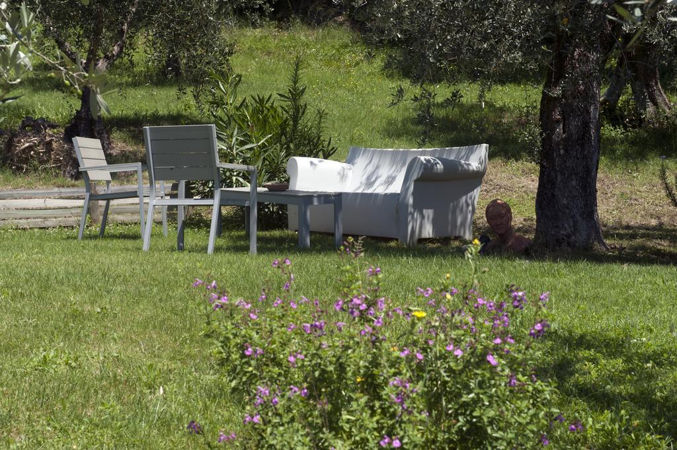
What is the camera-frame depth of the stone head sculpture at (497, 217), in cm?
1515.6
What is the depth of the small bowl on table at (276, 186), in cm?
1635.9
